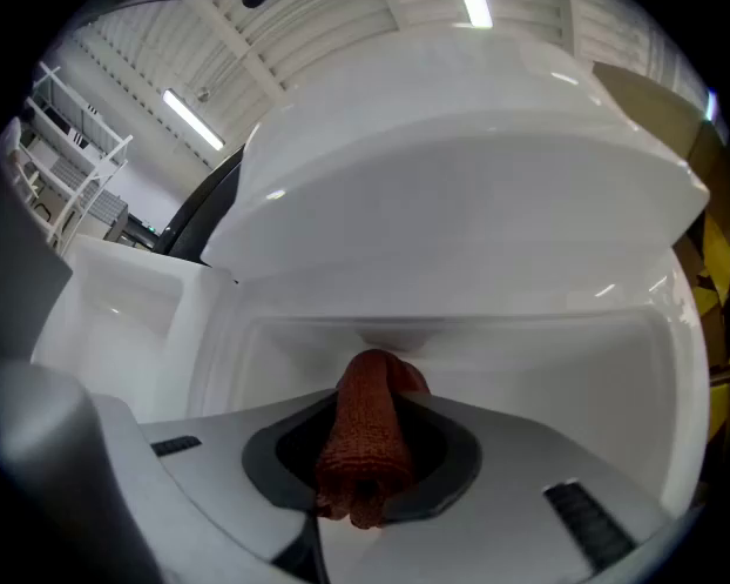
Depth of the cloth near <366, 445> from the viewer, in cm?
About 5.3 cm

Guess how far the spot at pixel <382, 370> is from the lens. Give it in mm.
About 100 mm

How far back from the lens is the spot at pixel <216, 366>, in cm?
About 8.9 cm

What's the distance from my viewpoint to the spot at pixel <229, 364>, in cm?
About 9.4 cm

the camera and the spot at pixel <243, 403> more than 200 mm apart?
No

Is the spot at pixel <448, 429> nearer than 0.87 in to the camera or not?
No

